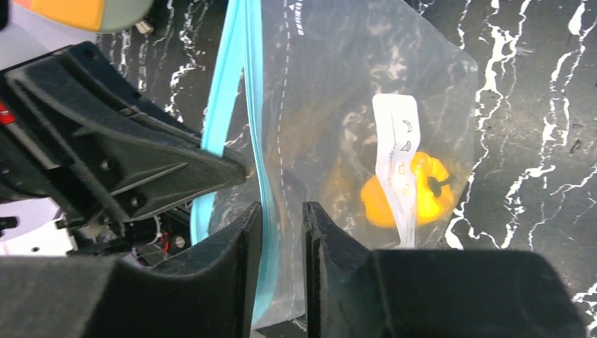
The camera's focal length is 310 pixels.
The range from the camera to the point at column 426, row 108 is 33.5cm.
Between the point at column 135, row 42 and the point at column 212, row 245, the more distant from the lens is the point at column 135, row 42.
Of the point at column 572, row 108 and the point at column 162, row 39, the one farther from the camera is the point at column 162, row 39.
